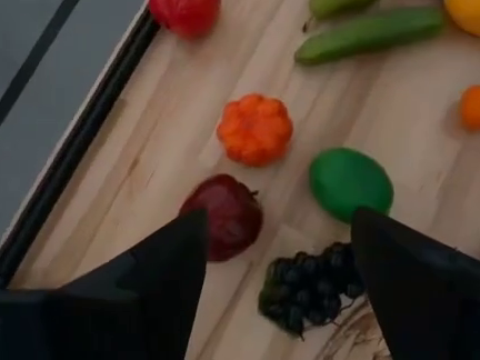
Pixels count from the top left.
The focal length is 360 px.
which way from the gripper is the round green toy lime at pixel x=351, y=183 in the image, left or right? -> Right
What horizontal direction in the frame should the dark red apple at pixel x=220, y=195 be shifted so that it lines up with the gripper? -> Right
